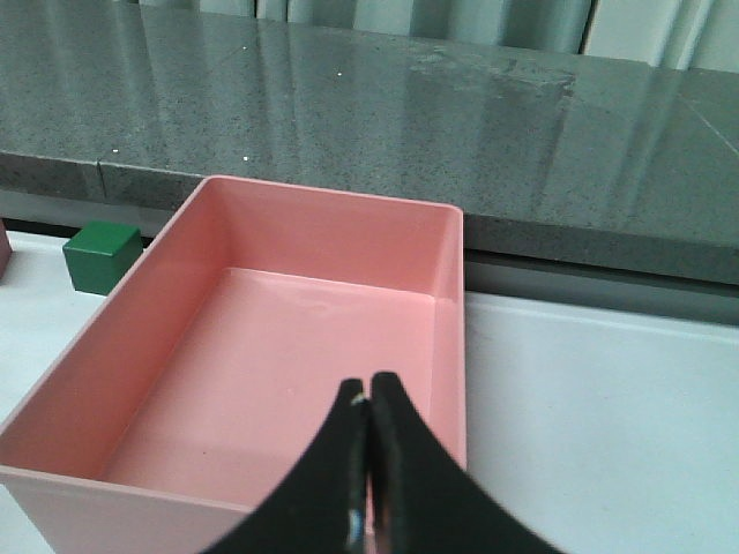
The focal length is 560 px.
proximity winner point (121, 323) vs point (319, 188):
Point (121, 323).
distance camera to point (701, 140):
0.72m.
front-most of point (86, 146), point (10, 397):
Point (10, 397).
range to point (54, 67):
0.75m.
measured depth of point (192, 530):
0.28m.
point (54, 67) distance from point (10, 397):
0.51m.
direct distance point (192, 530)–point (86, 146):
0.43m.
